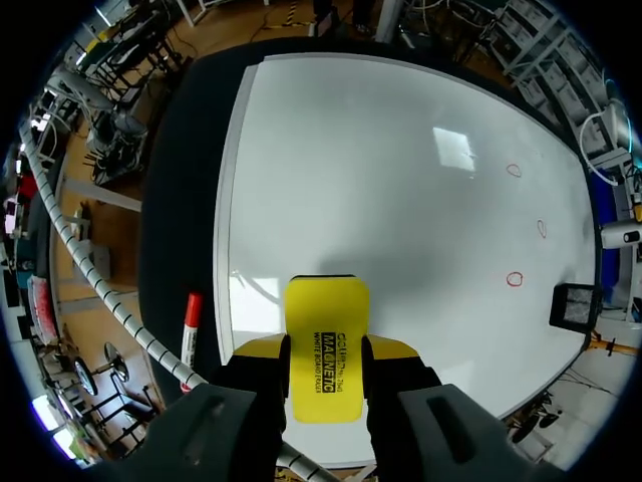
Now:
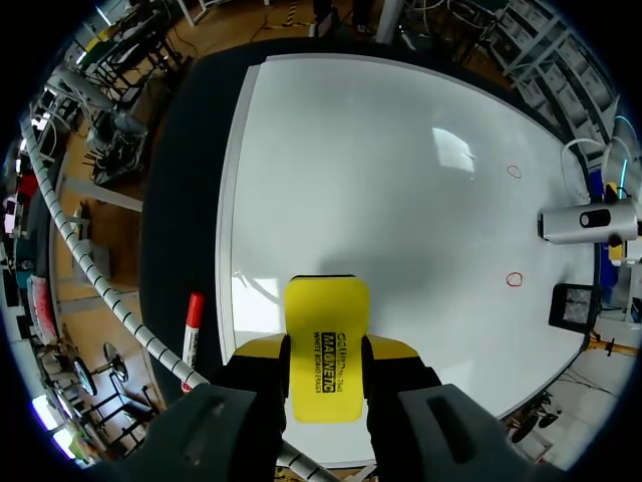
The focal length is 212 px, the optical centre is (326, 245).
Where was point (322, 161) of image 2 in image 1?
[321, 160]
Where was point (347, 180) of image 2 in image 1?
[346, 179]
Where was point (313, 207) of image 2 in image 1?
[312, 207]
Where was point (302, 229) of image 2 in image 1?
[301, 229]
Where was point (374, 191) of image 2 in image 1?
[374, 190]
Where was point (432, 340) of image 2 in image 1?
[432, 341]
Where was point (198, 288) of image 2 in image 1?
[197, 288]
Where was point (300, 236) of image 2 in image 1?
[299, 236]
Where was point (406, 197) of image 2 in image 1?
[406, 196]
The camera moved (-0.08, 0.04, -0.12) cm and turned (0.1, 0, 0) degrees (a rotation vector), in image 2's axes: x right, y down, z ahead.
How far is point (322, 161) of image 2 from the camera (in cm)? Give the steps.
Match in image 1: (321, 160)
Lens distortion: small
Without the rotation = (321, 160) rotated by (-0.1, 0, 0) degrees = (321, 160)
Parallax in x = 321 - 322 = -1 px, too small to triangulate
Estimated depth: about 19.8 cm
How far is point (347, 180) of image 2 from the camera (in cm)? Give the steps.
Match in image 1: (346, 179)
Lens distortion: small
Without the rotation = (346, 179) rotated by (-0.1, 0, 0) degrees = (346, 179)
Parallax in x = 346 - 347 = -1 px, too small to triangulate
Estimated depth: about 19.7 cm
